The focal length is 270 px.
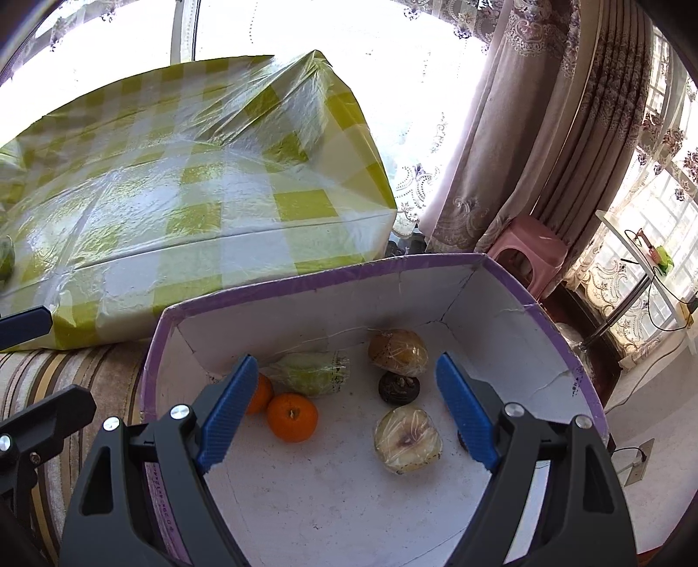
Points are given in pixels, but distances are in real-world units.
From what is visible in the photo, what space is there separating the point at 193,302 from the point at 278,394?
11.8 centimetres

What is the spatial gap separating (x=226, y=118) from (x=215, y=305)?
0.373 m

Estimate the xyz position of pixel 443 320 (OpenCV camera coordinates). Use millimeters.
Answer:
(123, 44, 333)

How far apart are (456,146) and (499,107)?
10.13 inches

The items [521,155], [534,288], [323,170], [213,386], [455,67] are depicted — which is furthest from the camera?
[534,288]

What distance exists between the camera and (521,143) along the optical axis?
696 mm

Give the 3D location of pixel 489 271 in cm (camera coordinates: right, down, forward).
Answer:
(14.9, -1.7, 25.5)

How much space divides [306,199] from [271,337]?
0.147 metres

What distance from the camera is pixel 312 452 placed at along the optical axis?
0.206 metres

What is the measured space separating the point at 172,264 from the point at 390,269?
0.184 meters

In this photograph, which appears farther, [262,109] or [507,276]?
[262,109]

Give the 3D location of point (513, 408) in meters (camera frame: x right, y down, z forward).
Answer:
(0.052, 0.038, 0.067)

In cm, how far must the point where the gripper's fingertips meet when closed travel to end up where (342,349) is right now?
16.0

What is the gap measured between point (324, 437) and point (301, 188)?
26.0 centimetres

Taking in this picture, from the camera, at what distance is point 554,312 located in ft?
4.116

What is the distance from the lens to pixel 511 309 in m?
0.244

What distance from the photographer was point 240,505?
0.519ft

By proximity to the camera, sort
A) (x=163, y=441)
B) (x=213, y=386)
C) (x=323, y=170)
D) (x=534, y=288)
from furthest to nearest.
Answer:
(x=534, y=288)
(x=323, y=170)
(x=213, y=386)
(x=163, y=441)

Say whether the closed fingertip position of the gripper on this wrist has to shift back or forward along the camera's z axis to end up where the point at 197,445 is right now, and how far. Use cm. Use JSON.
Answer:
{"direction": "back", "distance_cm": 7.0}

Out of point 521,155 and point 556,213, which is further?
point 556,213

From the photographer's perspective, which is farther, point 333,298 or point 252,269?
point 333,298

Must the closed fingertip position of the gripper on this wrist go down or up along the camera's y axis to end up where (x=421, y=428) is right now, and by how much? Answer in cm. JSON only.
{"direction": "down", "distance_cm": 8.8}

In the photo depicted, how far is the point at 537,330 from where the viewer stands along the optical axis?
0.219 meters

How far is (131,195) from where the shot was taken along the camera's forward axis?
0.791 feet

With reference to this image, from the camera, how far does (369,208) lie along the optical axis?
10.63 inches

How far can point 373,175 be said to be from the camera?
0.903 feet

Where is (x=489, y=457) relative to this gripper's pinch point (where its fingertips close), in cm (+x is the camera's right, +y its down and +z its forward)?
(4.0, 1.3, -7.1)
